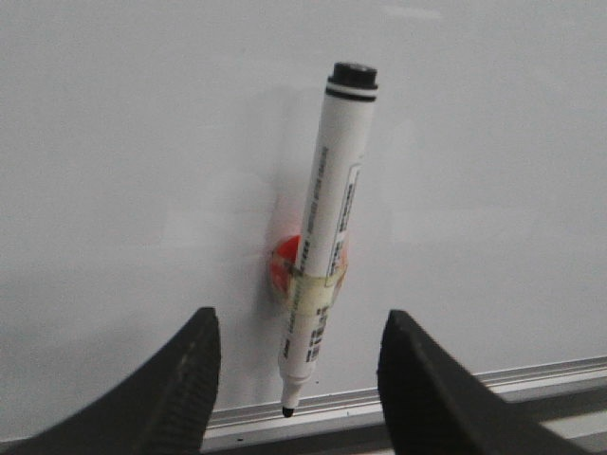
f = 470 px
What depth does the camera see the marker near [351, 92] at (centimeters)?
I'd say 13.3 centimeters.
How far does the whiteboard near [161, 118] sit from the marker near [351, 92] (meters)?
Roughly 0.063 meters.
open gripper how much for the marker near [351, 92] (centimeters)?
It measures about 1.5 centimeters.
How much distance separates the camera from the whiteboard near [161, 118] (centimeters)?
15.3 centimeters from the camera.
